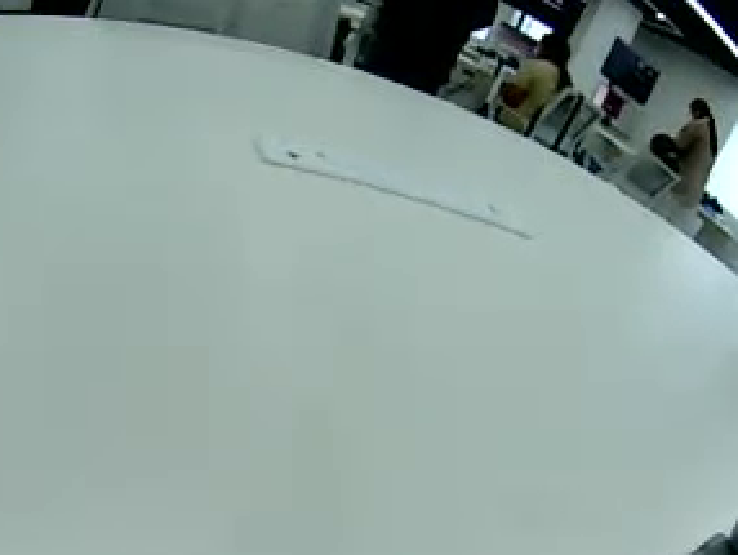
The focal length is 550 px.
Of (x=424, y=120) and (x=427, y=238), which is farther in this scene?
(x=424, y=120)

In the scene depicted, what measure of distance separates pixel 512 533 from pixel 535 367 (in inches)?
5.78

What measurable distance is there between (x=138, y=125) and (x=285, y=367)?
0.966 ft

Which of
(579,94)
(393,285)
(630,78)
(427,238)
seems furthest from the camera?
(630,78)

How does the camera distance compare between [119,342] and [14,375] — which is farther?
[119,342]

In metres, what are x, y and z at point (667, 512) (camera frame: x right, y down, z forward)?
(0.204, 0.134, 0.298)

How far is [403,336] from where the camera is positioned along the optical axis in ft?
1.020

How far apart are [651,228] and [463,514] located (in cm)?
112.7

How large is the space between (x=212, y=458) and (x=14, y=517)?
0.256 ft

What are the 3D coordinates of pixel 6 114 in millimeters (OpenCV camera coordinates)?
(-286, -158, 373)

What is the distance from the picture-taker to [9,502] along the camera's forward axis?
5.47 inches

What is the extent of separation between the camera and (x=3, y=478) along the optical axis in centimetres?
14.5

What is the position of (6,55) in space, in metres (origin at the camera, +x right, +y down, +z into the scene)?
(-0.399, -0.299, 0.513)

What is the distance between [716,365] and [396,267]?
0.502 metres

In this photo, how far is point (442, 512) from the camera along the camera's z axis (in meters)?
0.217

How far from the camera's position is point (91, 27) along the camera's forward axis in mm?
723

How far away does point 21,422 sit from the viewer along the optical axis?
0.545 feet

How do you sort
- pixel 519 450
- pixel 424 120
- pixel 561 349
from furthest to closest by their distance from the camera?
pixel 424 120
pixel 561 349
pixel 519 450

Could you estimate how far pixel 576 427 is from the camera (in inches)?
12.60

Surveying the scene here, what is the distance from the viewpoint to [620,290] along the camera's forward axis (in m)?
0.603

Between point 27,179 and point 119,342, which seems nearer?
point 119,342

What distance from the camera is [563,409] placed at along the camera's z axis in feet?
1.081

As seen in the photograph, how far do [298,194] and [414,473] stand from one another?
0.814ft
